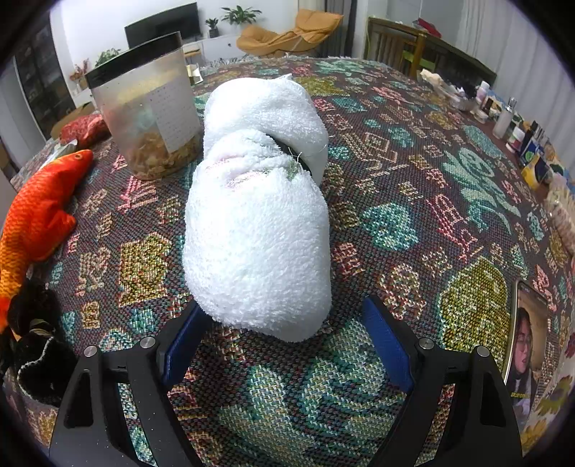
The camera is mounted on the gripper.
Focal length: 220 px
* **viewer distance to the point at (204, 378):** 9.4 centimeters.
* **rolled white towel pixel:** (259, 216)
